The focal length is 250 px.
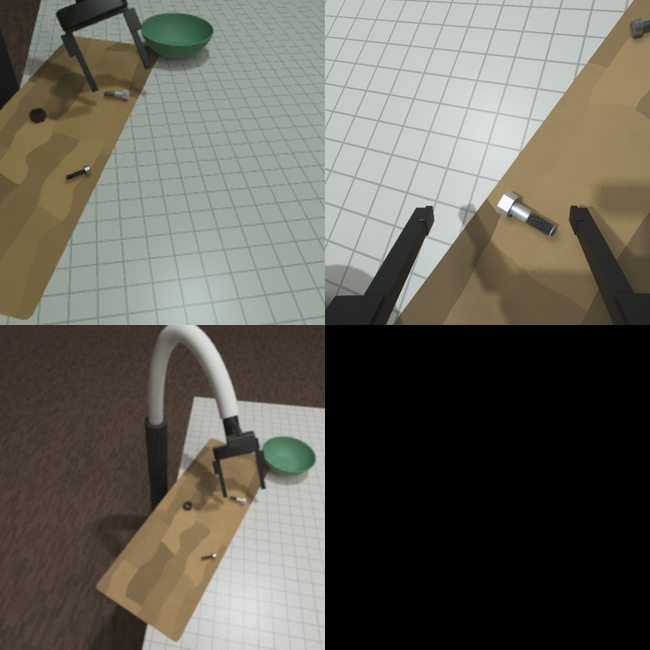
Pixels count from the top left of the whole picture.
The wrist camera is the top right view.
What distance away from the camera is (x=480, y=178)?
0.784ft

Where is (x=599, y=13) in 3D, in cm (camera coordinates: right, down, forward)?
(11.7, -15.5, 25.1)

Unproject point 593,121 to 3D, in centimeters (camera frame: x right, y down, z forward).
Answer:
(9.7, -3.8, 22.3)

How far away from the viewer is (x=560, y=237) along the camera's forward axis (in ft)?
0.67

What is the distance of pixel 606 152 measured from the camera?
0.21m

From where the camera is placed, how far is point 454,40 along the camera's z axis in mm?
294

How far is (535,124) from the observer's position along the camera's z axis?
0.24 m

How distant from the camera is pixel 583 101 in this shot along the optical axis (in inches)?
9.07

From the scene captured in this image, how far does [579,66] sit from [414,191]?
0.21 meters

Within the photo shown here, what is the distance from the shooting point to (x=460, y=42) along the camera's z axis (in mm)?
291

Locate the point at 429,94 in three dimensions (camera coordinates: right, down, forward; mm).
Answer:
(-63, -75, 283)

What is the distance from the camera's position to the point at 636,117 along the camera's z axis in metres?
0.21

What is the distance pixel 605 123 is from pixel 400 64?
241mm

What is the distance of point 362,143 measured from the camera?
11.39 inches

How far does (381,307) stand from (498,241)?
0.393 ft

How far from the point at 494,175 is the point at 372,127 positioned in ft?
0.51
